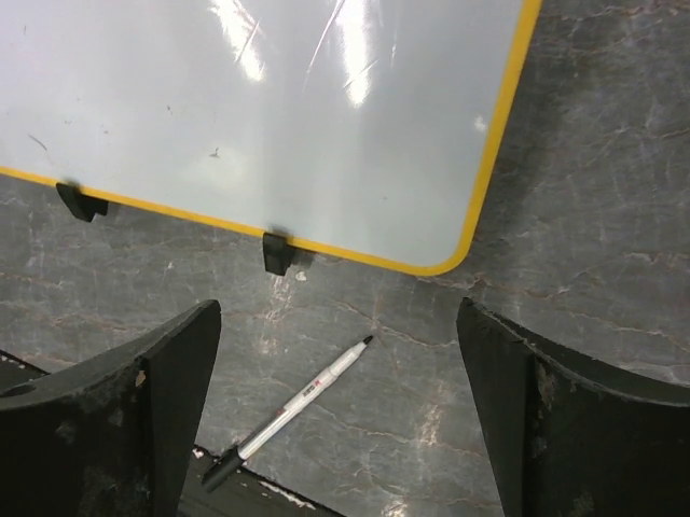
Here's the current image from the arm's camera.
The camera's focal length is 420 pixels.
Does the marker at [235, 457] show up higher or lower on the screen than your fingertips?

lower

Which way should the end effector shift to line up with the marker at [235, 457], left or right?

left

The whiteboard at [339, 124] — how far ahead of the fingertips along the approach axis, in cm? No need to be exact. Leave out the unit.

9

